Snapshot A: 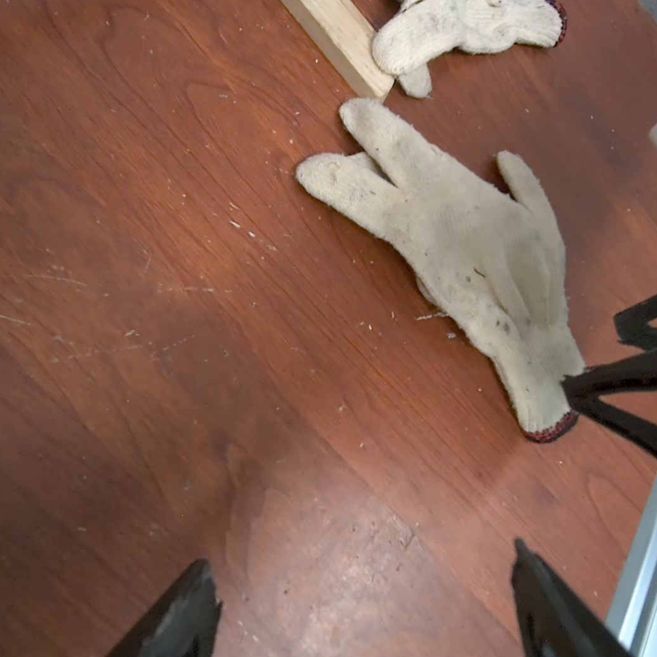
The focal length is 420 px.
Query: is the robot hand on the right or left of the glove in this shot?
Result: left
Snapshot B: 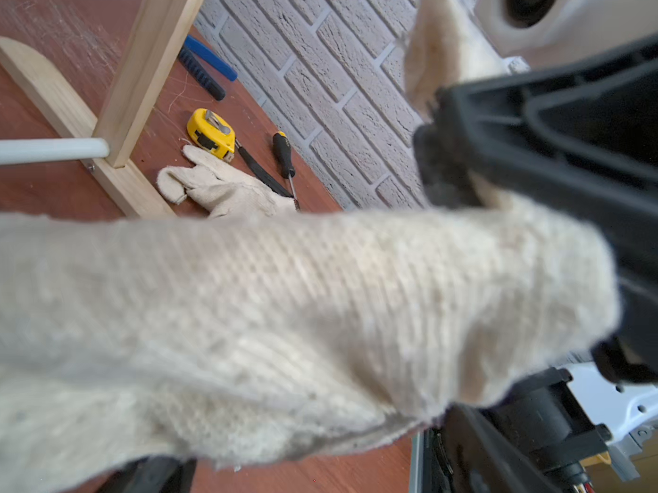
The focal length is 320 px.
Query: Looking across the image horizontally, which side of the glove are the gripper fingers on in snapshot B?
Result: right
